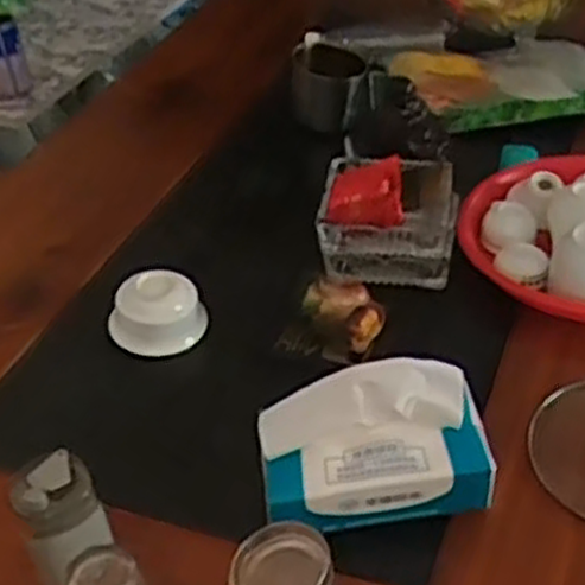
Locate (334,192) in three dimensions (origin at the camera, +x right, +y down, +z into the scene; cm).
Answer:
(3.9, -9.3, 87.5)

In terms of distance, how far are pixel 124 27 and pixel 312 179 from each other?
78.9 cm

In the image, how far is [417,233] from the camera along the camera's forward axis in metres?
0.835

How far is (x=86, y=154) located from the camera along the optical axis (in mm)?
1174

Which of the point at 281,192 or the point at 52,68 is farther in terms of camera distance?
the point at 52,68

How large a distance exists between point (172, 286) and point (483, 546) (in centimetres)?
35.5

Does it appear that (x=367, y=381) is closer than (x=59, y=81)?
Yes

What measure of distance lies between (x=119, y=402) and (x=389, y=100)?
47.1 centimetres

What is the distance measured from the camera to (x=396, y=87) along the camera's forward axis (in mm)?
1012

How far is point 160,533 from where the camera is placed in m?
0.659

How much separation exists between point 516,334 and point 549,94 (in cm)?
35.6

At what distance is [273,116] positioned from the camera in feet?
3.436

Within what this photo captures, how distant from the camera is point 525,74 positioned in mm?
1106

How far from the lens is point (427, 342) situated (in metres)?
0.861

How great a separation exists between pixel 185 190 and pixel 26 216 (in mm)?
215

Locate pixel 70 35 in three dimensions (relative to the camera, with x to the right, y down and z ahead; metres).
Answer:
(-0.393, -0.458, 1.704)

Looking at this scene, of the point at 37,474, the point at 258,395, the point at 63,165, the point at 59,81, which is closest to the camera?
the point at 37,474

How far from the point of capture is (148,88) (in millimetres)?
1255

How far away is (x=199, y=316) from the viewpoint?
844mm

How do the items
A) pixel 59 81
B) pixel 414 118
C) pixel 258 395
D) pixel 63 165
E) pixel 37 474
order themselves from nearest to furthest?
pixel 37 474, pixel 258 395, pixel 414 118, pixel 63 165, pixel 59 81

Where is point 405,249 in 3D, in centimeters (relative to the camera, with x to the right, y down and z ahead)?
(10.2, -3.9, 83.9)

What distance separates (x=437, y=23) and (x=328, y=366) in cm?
58.2
